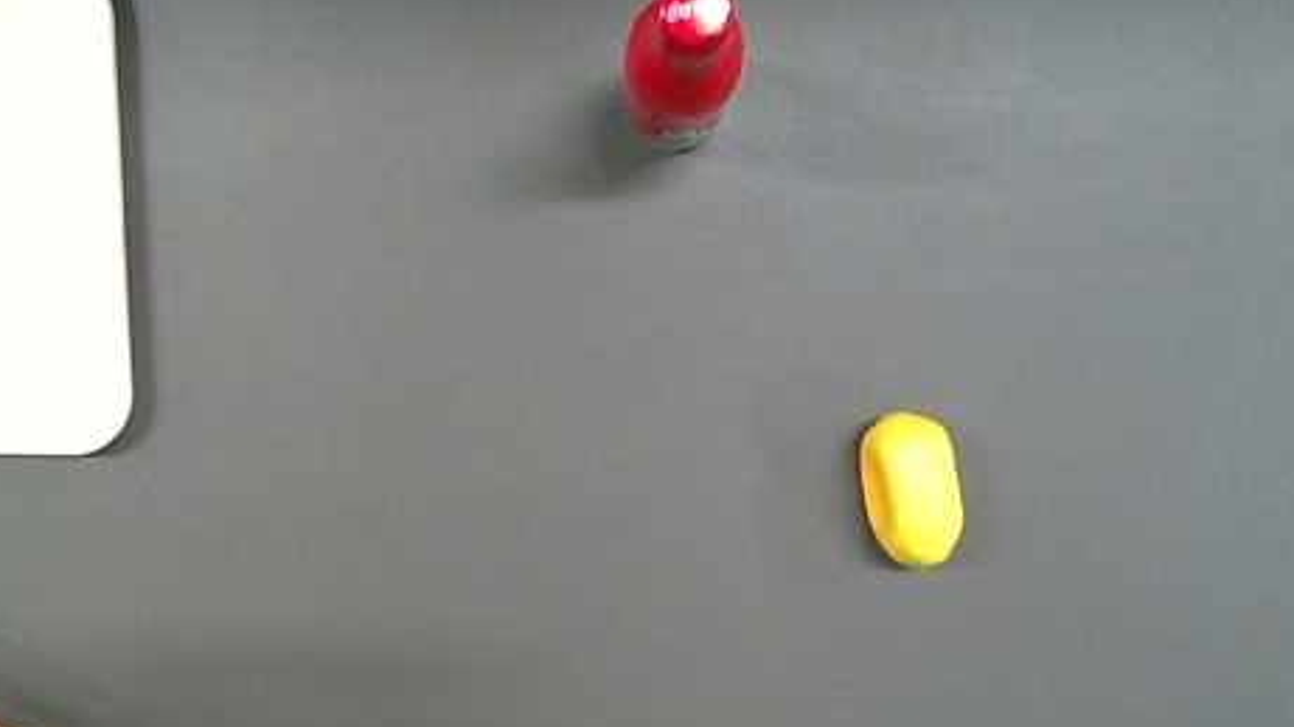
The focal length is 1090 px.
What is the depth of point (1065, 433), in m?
0.58
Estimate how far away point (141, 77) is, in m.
0.57
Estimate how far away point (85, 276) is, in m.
0.58
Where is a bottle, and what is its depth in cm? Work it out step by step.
Location: (683, 51)
Opposite edges: (627, 60), (742, 60)
Size in the image = 742 − 627 = 115 px
Physical size ≈ 4.8 cm
Depth = focal length × physical size / size in the image = 1090 × 4.8 / 115 = 45.5 cm
